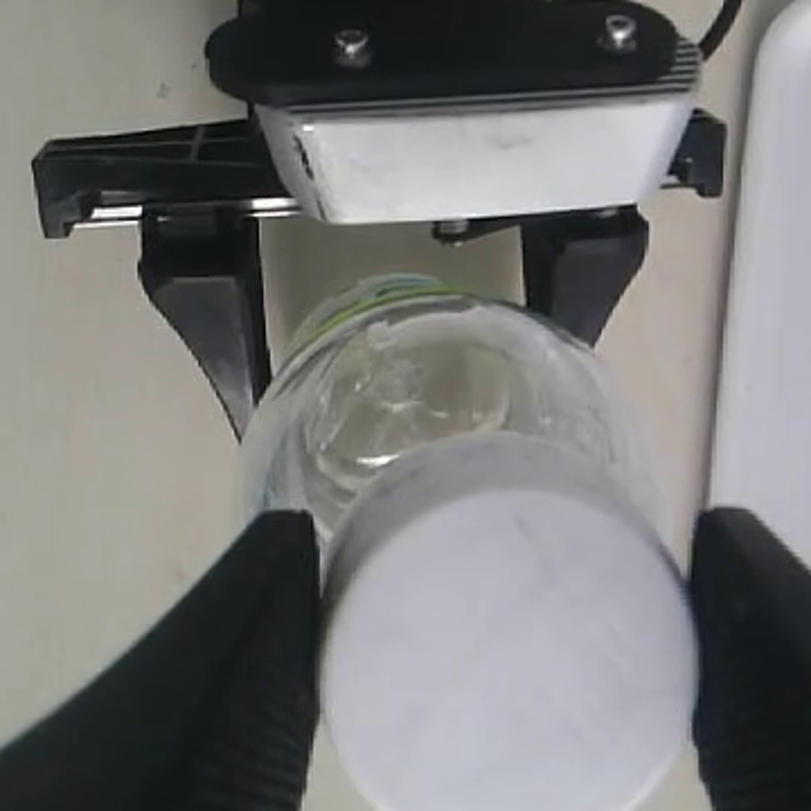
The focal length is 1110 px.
Tell me the distance between the camera and the white bottle cap.
(A) 10 cm
(B) 22 cm
(C) 2 cm
(D) 5 cm
Answer:
A
